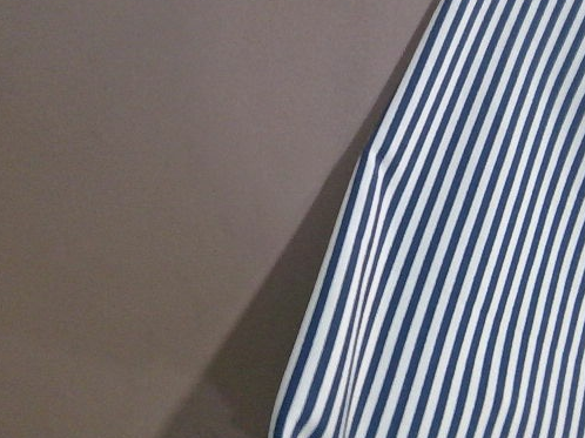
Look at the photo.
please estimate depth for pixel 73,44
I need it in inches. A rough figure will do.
approx. 8 in
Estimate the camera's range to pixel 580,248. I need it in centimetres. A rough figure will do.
approx. 23 cm
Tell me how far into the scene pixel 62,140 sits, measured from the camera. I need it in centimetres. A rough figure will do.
approx. 21 cm
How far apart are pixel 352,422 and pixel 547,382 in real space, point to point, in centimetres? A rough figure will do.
approx. 8 cm
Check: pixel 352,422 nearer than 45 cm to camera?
yes
